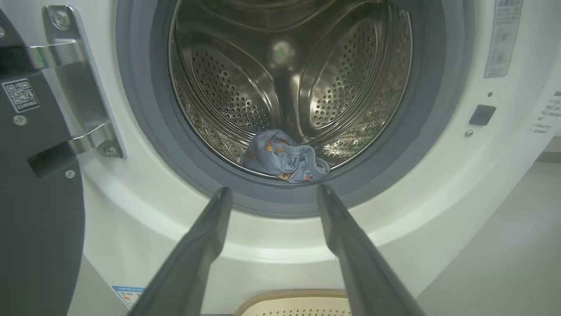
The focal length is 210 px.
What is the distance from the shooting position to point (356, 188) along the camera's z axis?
0.924ft

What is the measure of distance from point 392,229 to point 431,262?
0.13m

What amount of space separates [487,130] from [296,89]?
414mm

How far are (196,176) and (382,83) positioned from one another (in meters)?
0.49

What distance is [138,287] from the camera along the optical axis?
38.0cm

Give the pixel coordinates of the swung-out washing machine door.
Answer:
[30,210]

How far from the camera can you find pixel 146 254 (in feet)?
1.06

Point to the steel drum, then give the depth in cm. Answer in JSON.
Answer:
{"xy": [289, 79], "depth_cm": 54.6}

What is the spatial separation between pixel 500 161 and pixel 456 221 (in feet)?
0.34

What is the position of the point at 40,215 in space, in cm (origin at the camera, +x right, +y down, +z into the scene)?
(-19.5, 3.9, 16.6)

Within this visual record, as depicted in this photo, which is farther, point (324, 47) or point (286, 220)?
point (324, 47)

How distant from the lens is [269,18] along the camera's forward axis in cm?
46.2

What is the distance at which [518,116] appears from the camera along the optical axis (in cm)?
21.7

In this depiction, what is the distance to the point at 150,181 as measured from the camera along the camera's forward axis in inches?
10.47

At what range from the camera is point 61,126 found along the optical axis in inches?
6.80

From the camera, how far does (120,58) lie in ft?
0.61

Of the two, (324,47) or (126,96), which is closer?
(126,96)

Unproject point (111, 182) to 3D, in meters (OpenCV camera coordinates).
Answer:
(-0.204, 0.018, 0.256)

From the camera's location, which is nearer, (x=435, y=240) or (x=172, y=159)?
(x=172, y=159)
